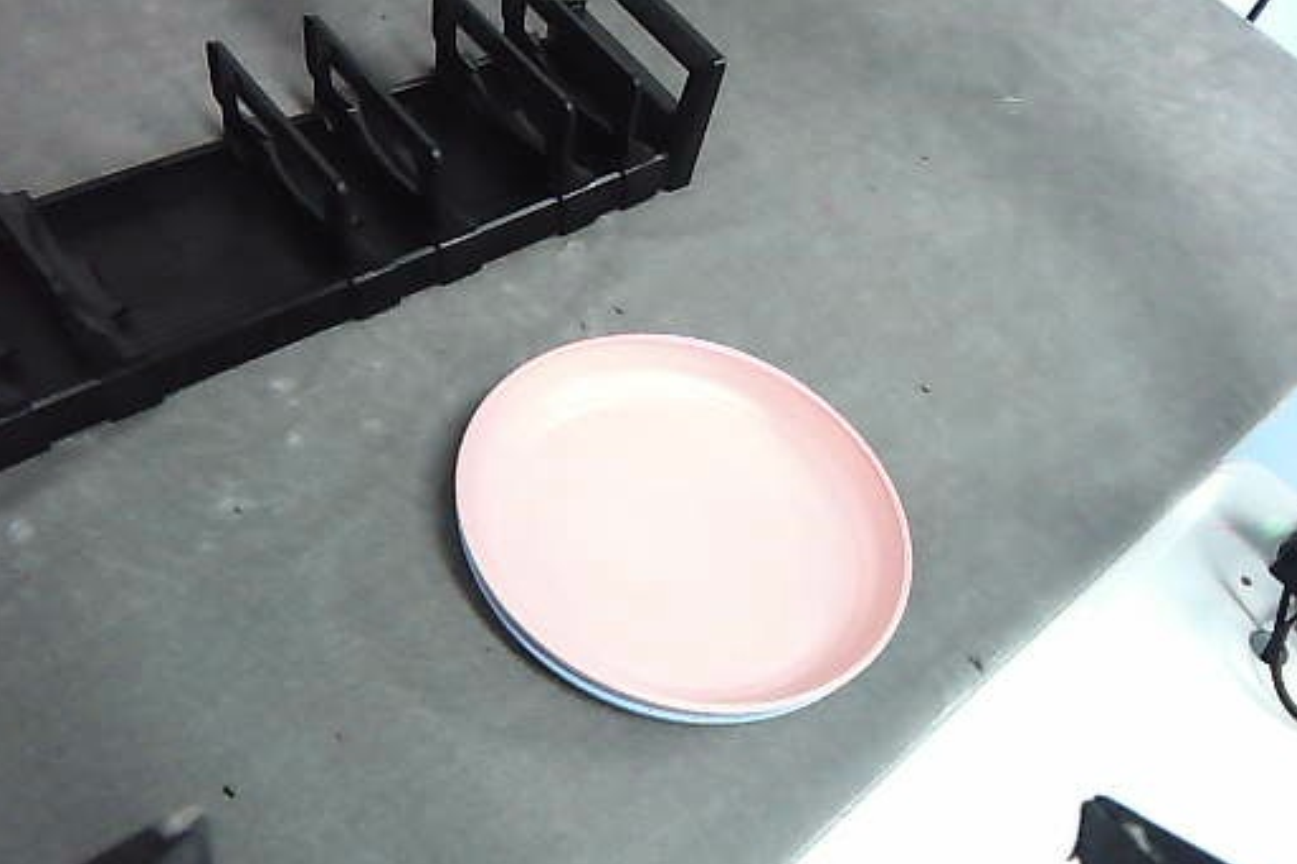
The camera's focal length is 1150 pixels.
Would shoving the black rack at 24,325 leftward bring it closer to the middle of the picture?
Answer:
no
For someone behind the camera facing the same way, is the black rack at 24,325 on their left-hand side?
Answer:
yes
